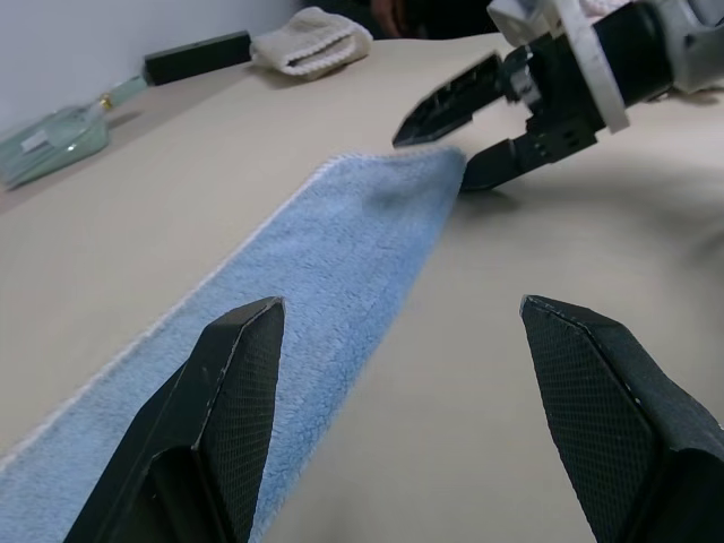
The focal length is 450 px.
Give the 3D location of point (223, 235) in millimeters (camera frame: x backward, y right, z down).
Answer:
(-305, -95, -26)

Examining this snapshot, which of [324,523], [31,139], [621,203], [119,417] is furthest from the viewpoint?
[31,139]

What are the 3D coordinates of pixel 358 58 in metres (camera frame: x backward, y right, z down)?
(-0.613, -0.007, -0.299)

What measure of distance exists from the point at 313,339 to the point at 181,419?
151 millimetres

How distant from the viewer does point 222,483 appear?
0.06 metres

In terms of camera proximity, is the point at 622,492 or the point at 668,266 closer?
the point at 622,492

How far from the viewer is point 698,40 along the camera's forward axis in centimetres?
20.0

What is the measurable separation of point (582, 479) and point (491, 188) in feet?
0.77

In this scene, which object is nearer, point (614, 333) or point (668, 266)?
point (614, 333)

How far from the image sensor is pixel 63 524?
16.1cm

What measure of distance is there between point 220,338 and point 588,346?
2.44 inches

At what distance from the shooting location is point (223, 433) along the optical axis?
6.4cm

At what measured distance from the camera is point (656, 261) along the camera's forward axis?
21.9 centimetres

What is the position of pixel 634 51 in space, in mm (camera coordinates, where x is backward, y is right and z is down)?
(-213, 131, -108)

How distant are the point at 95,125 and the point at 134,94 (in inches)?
2.83

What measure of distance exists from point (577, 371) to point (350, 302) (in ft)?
0.51

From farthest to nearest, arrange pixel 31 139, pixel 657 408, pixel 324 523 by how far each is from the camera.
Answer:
1. pixel 31 139
2. pixel 324 523
3. pixel 657 408

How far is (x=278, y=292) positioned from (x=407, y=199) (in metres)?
0.11

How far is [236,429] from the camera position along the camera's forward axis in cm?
6.9

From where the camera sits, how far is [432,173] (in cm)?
31.3

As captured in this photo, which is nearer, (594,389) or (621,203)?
(594,389)

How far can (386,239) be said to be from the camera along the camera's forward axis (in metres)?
0.27

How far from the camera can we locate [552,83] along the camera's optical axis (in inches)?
8.97
